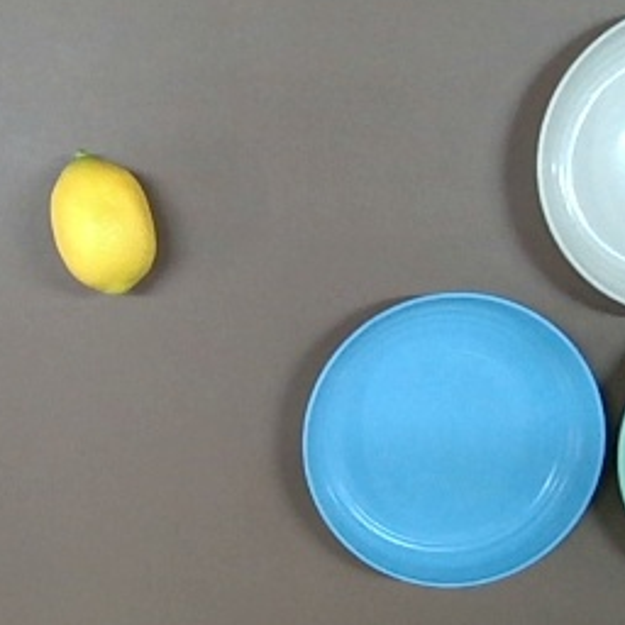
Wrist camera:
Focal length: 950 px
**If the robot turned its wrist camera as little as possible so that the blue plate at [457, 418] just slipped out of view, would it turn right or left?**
left

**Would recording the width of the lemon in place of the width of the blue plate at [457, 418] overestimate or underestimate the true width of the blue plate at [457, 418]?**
underestimate

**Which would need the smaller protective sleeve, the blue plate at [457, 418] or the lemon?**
the lemon

